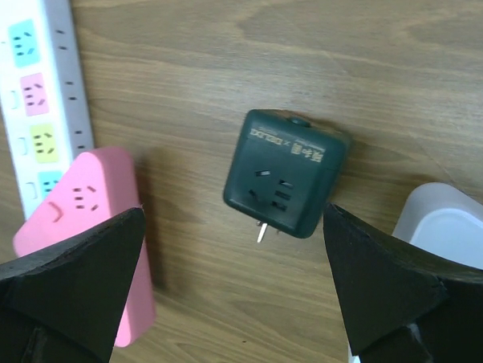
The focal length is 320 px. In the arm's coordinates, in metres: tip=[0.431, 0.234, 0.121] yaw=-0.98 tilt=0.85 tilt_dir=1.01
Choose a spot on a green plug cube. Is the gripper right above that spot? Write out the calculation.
Green plug cube: at (284, 174)
Where the gripper would land: (255, 202)
Gap right in the picture ≈ 0.016 m
Gap up in the picture ≈ 0.015 m
Picture right, in the arm's axes = (cos(yaw), sin(yaw)) = (cos(-0.98), sin(-0.98)) = (0.557, -0.830)
Picture up, in the arm's axes = (-sin(yaw), cos(yaw)) = (0.830, 0.557)
Move = gap right × picture right + gap up × picture up = 0.016 × (0.557, -0.830) + 0.015 × (0.830, 0.557) = (0.021, -0.005) m
Target = tip + move = (0.431, 0.234) + (0.021, -0.005) = (0.452, 0.229) m
Distance to move = √(0.021² + (-0.005)²) = 0.022 m
Lined up (within 0.02 m)? 0.022 ≥ 0.02, so no
